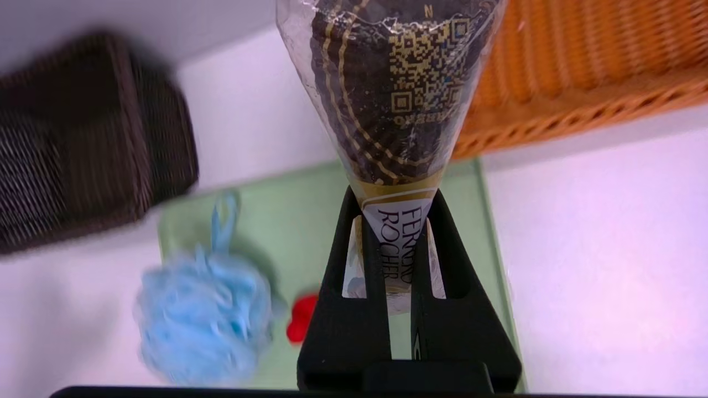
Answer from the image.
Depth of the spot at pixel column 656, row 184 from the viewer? That's 27.9 cm.
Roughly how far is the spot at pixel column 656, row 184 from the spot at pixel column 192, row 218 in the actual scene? 46.2 cm or so.
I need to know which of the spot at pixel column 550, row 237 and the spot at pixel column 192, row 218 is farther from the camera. The spot at pixel column 192, row 218 sits farther back.
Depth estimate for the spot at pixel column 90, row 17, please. It's 33.6 cm away.
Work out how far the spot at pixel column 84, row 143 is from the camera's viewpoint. It's roughly 49.1 cm from the lens.
